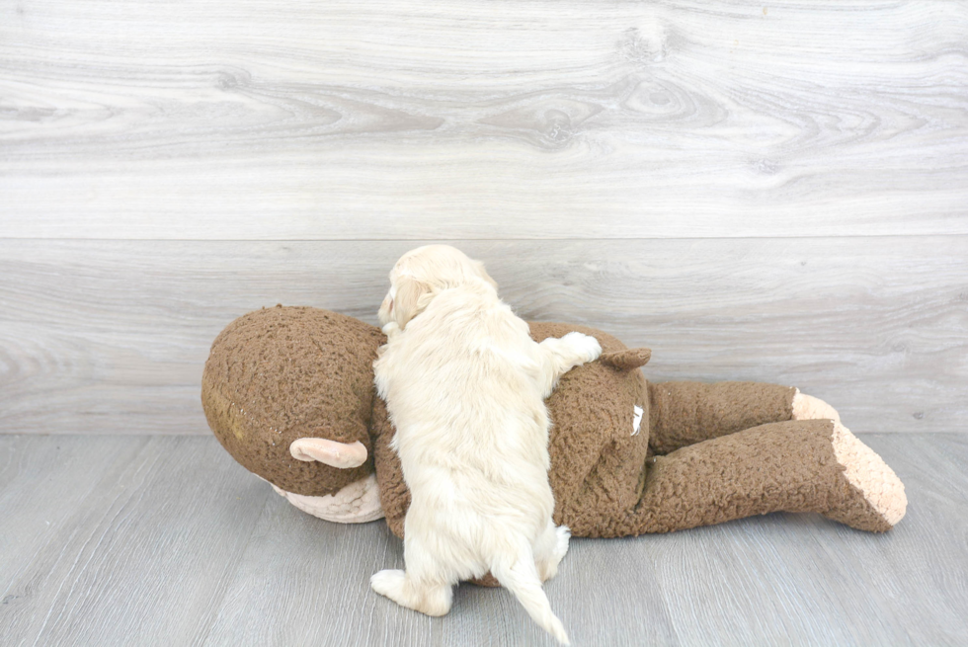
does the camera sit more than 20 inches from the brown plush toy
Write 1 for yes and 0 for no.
1
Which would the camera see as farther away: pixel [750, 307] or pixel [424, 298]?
pixel [750, 307]
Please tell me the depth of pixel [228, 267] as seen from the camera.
31.5 inches
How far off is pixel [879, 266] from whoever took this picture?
31.6 inches
